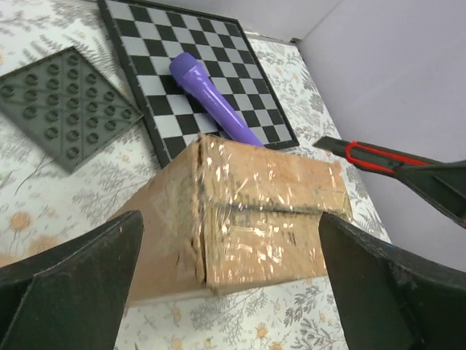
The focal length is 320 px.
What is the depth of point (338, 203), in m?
0.288
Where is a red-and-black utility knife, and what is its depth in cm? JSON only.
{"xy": [460, 188], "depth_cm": 32.9}
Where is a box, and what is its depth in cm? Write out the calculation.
Pixel: (232, 211)
Edges: (220, 139), (245, 288)
Size in the image = sqrt((245 - 220)^2 + (288 - 139)^2) = 151 px
Actual size ≈ 10.4 cm
Depth = focal length * actual size / size in the image = 320 * 10.4 / 151 = 22.0 cm
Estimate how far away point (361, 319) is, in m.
0.102
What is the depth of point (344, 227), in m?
0.120
